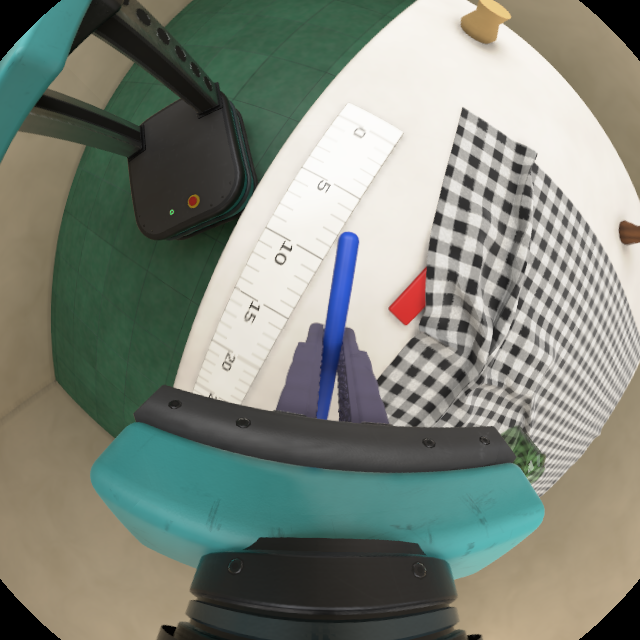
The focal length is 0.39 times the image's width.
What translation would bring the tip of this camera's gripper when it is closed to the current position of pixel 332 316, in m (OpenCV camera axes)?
(-0.001, -0.018, -0.044)

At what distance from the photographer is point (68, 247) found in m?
1.020

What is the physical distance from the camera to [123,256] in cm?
103.2

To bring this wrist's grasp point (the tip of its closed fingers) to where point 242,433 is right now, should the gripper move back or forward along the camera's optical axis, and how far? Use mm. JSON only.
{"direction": "back", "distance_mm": 144}

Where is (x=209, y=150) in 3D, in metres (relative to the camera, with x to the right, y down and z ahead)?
(-0.373, -0.573, 0.644)

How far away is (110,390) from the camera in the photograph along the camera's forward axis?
132.6 centimetres

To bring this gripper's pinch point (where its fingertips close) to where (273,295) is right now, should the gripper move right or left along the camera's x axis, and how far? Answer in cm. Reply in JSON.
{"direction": "left", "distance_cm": 6.6}

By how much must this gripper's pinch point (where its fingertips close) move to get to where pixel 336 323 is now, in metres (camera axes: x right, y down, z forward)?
(0.002, -0.013, -0.044)

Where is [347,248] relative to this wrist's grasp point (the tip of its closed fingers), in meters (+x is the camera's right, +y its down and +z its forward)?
(0.009, -0.061, -0.056)

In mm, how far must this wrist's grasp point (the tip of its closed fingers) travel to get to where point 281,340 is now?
128

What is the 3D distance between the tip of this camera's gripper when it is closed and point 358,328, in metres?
0.110

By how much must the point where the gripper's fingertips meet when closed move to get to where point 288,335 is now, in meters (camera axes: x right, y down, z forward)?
(-0.049, 0.004, 0.110)

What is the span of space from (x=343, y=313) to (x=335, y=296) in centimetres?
1.2

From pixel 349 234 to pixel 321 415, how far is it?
0.437ft

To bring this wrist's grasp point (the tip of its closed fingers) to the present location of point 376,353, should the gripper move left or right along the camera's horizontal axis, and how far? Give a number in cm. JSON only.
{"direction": "right", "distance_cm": 6.6}

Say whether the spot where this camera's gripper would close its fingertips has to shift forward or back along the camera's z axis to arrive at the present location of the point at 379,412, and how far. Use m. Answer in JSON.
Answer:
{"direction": "back", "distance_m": 0.109}

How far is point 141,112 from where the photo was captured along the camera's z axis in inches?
30.57

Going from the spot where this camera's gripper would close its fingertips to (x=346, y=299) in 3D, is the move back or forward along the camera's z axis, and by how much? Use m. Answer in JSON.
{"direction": "back", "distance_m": 0.047}

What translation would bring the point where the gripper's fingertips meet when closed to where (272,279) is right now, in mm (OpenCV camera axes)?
(-66, -64, 86)
